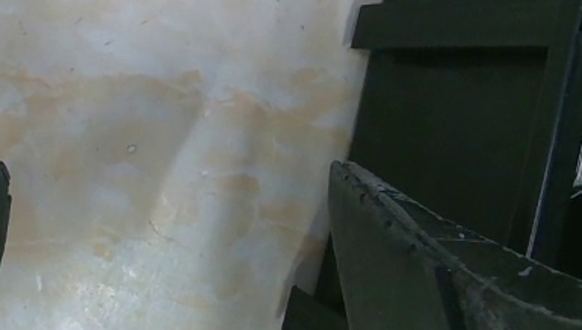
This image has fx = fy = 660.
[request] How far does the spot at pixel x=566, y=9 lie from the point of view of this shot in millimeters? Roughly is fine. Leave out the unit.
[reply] 147
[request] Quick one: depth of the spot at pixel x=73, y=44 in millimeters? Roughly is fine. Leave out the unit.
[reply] 165
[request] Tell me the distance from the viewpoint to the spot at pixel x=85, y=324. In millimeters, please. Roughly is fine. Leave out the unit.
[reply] 179
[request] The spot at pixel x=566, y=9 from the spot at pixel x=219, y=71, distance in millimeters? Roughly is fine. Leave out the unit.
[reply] 89
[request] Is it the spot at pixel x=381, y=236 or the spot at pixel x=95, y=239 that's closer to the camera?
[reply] spot at pixel x=381, y=236
